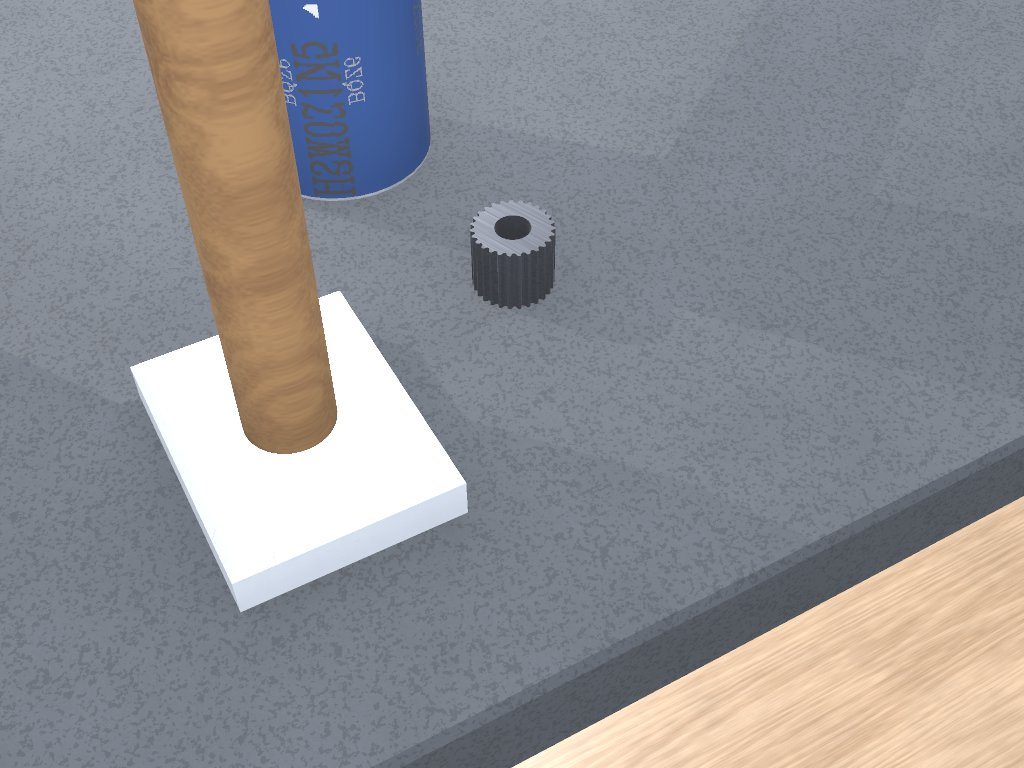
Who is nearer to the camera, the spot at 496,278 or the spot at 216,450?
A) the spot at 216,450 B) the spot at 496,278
A
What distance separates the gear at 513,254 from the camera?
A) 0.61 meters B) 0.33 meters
B
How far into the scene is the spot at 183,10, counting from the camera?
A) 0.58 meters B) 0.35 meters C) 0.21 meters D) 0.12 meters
C
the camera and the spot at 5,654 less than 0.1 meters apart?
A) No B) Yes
A
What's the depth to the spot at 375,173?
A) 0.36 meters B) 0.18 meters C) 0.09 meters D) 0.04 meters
A
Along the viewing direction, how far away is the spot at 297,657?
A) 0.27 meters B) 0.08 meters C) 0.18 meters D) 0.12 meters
A
